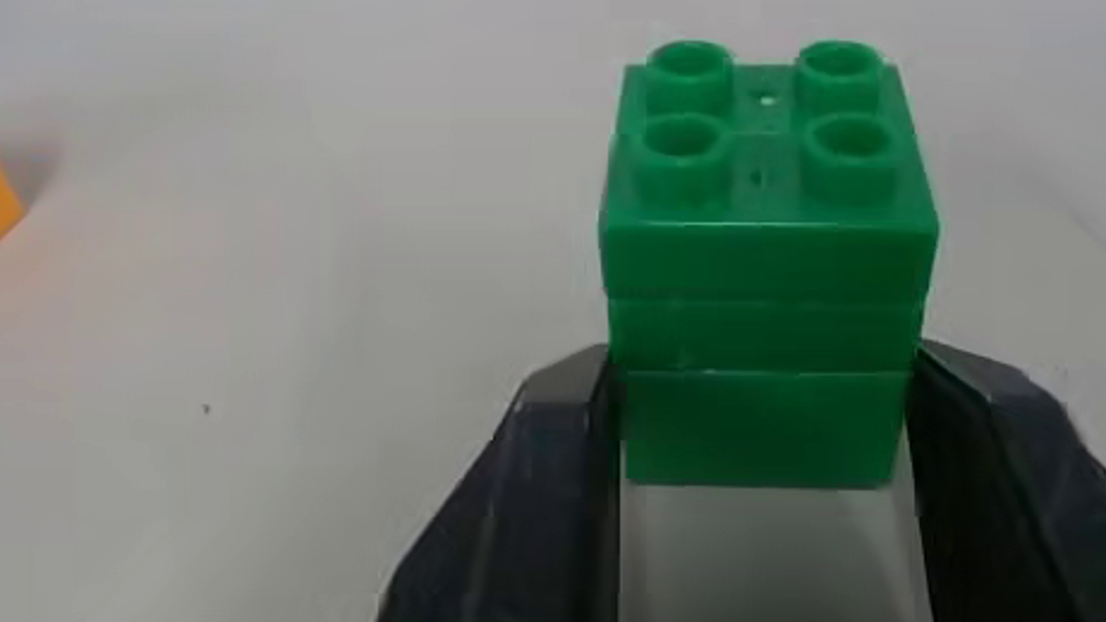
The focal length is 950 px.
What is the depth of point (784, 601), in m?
0.096
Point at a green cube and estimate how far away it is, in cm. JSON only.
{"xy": [767, 257], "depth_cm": 8.8}
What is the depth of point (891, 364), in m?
0.096
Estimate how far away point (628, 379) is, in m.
0.100
